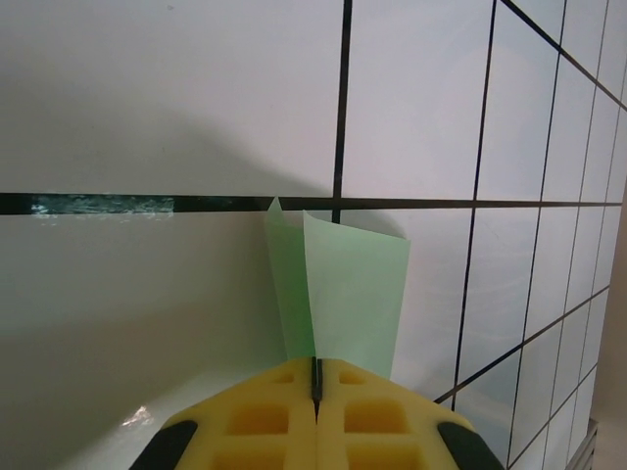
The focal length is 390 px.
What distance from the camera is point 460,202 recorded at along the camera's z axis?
18.4 centimetres

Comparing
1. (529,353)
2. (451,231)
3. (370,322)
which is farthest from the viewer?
(529,353)

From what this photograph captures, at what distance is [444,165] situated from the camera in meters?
0.17

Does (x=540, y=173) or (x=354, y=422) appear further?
(x=540, y=173)

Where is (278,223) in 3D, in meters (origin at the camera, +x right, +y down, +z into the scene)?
(-0.009, -0.004, 0.111)

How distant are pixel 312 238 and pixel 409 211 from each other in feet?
0.19

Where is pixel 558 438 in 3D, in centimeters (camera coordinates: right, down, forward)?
(25.3, 20.6, 39.2)

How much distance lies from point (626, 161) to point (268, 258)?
1.666 feet

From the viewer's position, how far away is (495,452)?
267 millimetres

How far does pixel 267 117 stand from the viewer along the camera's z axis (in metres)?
0.10

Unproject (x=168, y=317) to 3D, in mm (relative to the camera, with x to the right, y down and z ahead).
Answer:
(-35, 19, 93)

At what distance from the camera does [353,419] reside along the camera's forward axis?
0.07 meters

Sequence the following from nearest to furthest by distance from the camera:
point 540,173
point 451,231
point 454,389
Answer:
point 451,231 < point 454,389 < point 540,173

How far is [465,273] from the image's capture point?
0.20 m

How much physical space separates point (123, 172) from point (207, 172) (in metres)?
0.02

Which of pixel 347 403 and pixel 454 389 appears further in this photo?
pixel 454 389

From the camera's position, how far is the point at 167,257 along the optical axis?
91 millimetres

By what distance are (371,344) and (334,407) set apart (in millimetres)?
77

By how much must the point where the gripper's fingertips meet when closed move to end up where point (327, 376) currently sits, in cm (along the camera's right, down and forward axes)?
(0.2, -0.5, -1.3)

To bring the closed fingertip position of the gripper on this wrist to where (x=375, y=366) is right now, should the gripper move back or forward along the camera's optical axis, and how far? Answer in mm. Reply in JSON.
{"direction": "forward", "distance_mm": 54}

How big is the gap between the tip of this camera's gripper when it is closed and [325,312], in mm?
30

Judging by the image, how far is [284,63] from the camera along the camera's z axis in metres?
0.11

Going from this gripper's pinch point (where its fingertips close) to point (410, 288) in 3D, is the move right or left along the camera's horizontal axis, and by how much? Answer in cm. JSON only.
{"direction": "right", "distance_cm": 4.1}

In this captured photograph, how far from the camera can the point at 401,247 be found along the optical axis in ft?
0.50

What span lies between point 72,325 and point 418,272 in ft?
0.43

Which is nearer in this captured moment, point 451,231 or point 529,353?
point 451,231

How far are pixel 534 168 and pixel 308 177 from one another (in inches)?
7.61
